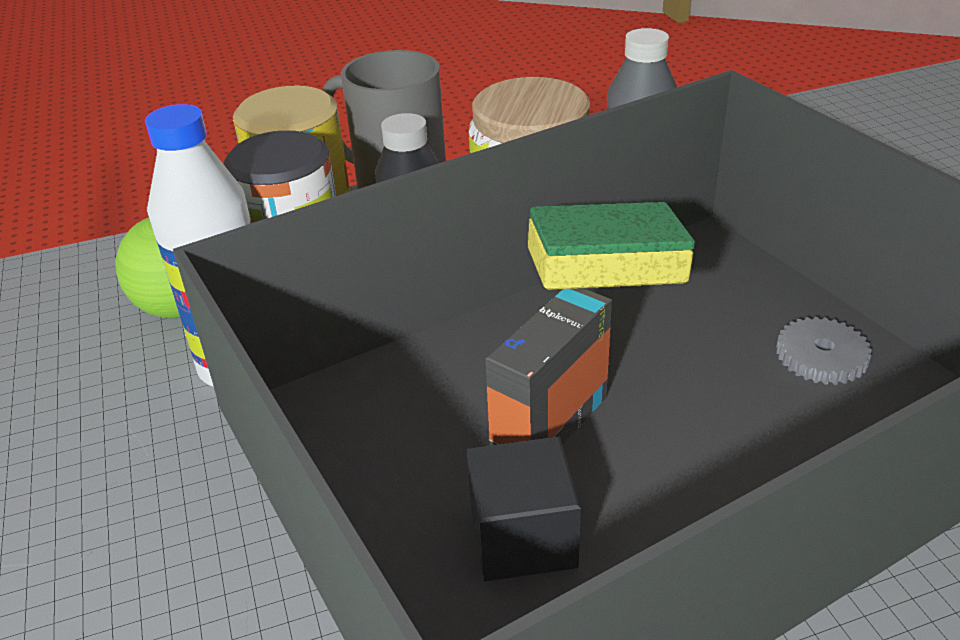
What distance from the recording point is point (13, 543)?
0.506 metres

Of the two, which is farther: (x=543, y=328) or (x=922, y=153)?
(x=922, y=153)

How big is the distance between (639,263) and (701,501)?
0.135 m

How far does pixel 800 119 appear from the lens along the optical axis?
24.07 inches

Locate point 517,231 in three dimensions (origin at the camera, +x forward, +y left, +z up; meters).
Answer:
(0.627, -0.025, 0.059)

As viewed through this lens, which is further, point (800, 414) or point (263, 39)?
point (263, 39)

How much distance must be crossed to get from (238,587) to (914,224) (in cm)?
43.9

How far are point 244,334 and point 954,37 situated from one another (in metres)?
2.601

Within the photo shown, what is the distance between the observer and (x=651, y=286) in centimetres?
65.8

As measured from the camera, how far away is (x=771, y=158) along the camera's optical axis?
647 mm

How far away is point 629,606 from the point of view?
345 millimetres

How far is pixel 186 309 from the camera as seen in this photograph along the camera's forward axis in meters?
0.562

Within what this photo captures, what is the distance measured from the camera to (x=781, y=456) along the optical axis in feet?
1.729

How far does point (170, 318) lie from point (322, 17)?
2446mm

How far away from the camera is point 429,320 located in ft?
2.063

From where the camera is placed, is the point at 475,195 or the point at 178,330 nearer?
the point at 475,195

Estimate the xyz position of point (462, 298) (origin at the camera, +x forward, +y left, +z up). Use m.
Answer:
(0.634, 0.012, 0.015)
